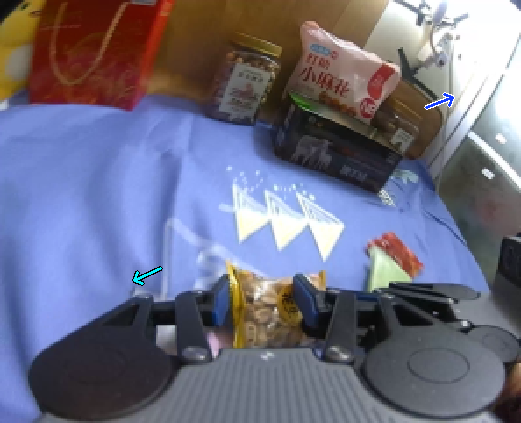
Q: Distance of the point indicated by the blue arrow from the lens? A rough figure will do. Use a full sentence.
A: The point indicated by the blue arrow has a depth from the camera of 20 inches.
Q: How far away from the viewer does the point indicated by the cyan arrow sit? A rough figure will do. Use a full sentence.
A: The point indicated by the cyan arrow is at a depth of 5 inches.
